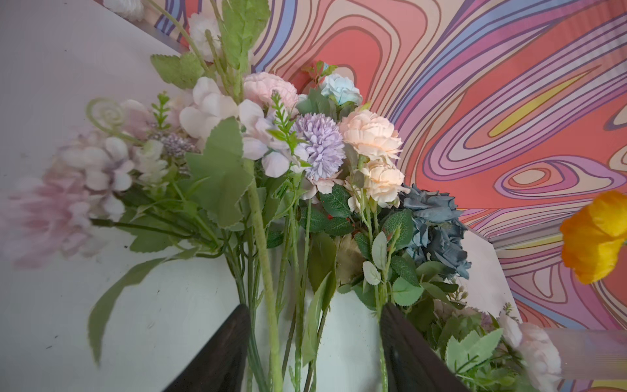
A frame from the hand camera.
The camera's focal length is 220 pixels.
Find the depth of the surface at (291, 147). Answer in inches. Approx. 6.3 inches
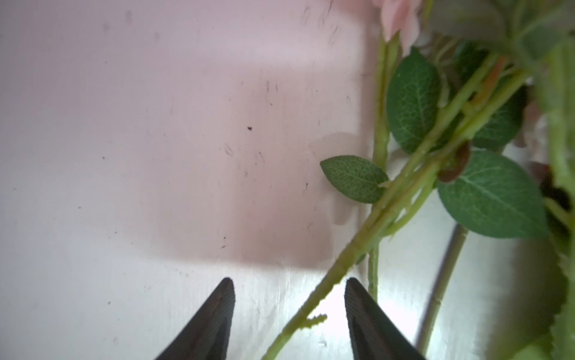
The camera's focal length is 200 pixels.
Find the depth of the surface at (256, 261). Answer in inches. Approx. 4.5 inches
